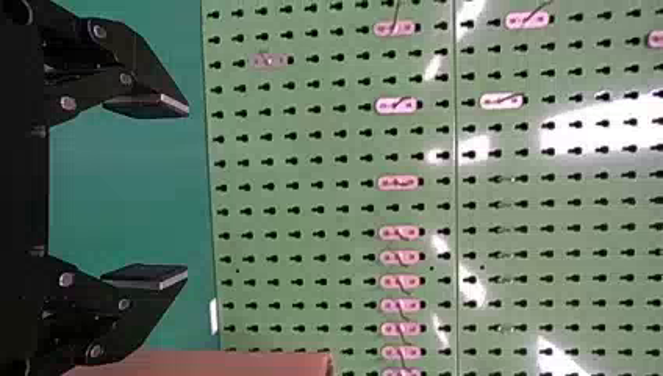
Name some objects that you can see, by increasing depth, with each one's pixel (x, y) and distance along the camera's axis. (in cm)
1. pink pegboard hook: [515, 21]; 62.6 cm
2. pink pegboard hook: [491, 101]; 63.8 cm
3. pink pegboard hook: [391, 28]; 64.6 cm
4. pink pegboard hook: [385, 105]; 65.4 cm
5. green pegboard: [429, 187]; 65.6 cm
6. pink pegboard hook: [388, 182]; 66.3 cm
7. pink pegboard hook: [258, 60]; 66.8 cm
8. pink pegboard hook: [388, 232]; 66.8 cm
9. pink pegboard hook: [407, 282]; 67.1 cm
10. pink pegboard hook: [388, 257]; 67.3 cm
11. pink pegboard hook: [404, 304]; 67.5 cm
12. pink pegboard hook: [391, 353]; 68.6 cm
13. pink pegboard hook: [388, 329]; 68.7 cm

